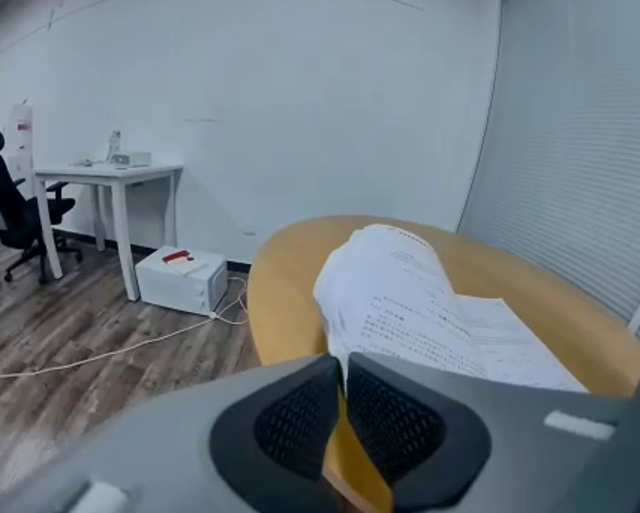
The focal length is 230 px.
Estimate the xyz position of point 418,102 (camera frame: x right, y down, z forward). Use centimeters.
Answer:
(66.9, -106.8, 128.2)

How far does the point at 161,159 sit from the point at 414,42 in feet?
6.55

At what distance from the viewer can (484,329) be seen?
25.6 cm

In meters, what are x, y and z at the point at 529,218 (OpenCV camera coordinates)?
(0.965, -0.169, 0.787)

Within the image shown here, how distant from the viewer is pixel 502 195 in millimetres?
962

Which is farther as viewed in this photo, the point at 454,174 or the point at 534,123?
the point at 454,174

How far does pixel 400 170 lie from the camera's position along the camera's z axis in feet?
4.81

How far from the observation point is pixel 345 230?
2.050 feet

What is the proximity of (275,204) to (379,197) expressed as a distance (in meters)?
0.75

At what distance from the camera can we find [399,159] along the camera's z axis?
4.722 feet

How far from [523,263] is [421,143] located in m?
1.11

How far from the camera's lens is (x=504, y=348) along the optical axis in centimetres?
22.0

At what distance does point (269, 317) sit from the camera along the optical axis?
260 millimetres

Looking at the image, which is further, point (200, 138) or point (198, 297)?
point (200, 138)

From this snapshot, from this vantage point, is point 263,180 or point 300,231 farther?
point 263,180

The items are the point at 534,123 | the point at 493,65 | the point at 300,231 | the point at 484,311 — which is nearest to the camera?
the point at 484,311

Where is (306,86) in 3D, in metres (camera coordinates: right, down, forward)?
(-0.108, -1.106, 1.259)

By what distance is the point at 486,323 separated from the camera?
27.0 centimetres

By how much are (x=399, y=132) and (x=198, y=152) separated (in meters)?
1.40

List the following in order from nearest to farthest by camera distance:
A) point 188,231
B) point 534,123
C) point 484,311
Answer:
point 484,311 < point 534,123 < point 188,231

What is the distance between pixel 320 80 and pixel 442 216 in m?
1.28

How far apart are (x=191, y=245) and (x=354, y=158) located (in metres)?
1.40

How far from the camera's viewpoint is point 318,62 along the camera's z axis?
3.919 ft
